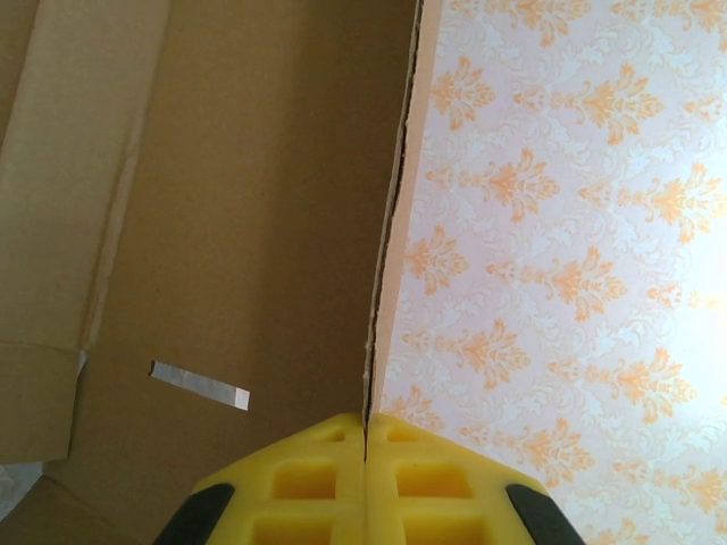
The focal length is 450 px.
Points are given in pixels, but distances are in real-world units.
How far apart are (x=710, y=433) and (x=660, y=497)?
6.5 centimetres

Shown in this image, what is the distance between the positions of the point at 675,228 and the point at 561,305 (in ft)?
0.333

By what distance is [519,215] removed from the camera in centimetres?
36.6

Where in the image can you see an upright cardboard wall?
[249,206]

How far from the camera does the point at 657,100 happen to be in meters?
0.335

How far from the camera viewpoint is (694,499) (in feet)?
1.128

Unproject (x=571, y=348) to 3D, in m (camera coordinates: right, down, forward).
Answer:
(0.167, 0.065, 0.362)

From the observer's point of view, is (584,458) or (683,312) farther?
(584,458)

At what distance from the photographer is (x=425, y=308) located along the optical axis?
0.390 meters

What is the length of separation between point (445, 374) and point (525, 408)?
7.1cm

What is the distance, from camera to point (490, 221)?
0.372m

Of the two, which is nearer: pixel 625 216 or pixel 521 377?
pixel 625 216

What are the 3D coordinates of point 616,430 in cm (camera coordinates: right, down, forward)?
(20.1, 13.1, 35.6)

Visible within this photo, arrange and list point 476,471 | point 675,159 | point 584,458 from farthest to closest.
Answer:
point 584,458
point 675,159
point 476,471

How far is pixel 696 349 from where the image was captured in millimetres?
338

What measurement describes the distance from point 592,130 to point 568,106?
2.7cm

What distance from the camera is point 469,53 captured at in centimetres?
36.8

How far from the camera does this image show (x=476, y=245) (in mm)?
376
